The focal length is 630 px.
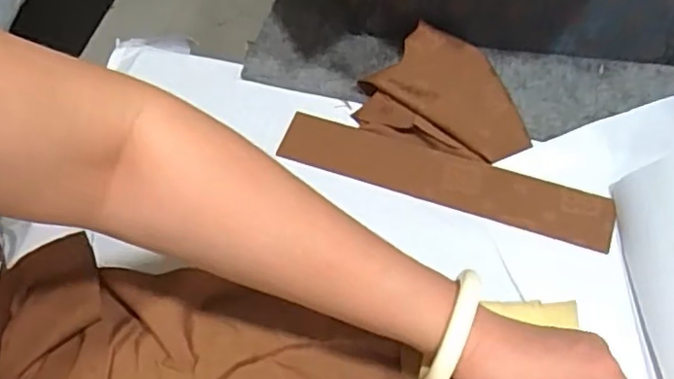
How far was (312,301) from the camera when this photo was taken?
1.219 ft

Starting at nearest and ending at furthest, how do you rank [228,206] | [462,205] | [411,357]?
[228,206], [411,357], [462,205]

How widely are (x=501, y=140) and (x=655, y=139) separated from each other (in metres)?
0.147

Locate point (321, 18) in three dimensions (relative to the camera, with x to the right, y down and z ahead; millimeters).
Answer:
(-17, -197, 729)

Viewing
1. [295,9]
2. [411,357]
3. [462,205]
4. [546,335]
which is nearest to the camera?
[546,335]

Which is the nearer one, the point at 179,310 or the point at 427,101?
the point at 179,310

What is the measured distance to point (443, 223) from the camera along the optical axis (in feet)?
2.015

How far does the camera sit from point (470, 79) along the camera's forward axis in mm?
647

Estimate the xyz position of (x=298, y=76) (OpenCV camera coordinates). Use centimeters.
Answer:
(-4.2, -12.5, 69.4)

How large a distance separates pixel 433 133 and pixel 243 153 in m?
0.320

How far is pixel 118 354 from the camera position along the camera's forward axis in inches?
17.97

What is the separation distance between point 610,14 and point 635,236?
0.232 metres

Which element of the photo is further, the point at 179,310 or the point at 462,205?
the point at 462,205

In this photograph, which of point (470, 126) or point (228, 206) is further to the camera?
point (470, 126)

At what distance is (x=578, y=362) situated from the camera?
0.366 m

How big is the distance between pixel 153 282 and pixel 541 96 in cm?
42.1

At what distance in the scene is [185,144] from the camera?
1.097 ft

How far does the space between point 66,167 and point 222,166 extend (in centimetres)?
8.0

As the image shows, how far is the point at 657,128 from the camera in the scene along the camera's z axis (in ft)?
2.024

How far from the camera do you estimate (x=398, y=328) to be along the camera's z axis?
14.51 inches

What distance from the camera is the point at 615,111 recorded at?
0.632 m

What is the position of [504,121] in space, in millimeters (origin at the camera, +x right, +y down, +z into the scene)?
(169, -68, 634)

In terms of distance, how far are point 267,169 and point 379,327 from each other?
115mm
